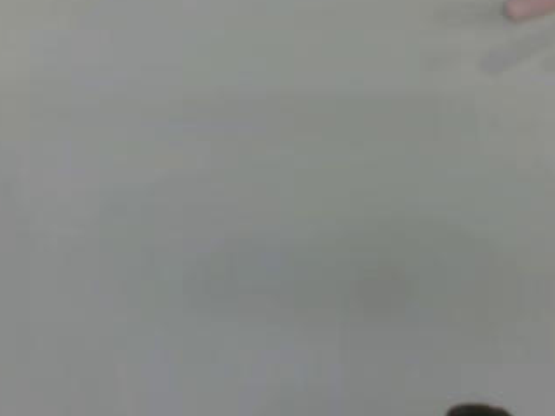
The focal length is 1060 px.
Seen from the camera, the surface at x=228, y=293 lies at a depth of 508 mm.
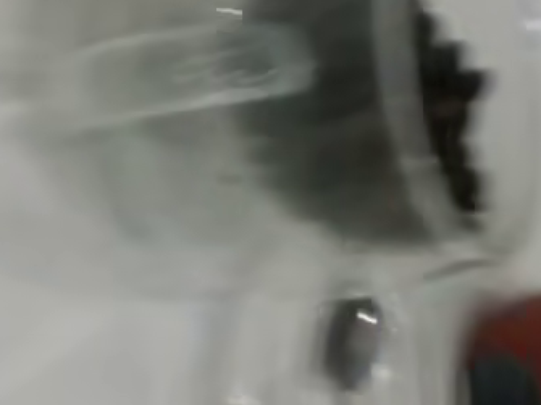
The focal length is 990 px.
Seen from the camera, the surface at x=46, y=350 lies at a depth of 209 mm.
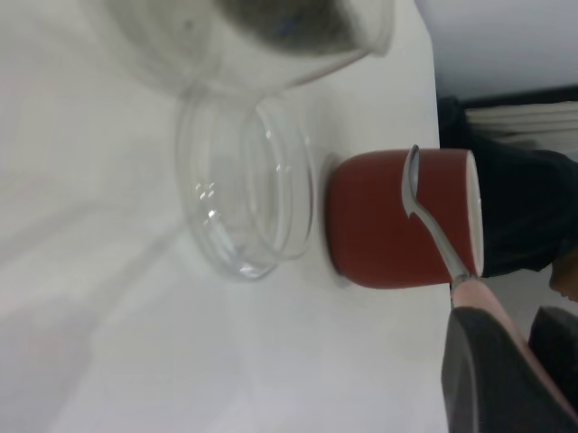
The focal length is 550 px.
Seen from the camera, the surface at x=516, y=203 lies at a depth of 1208 mm.
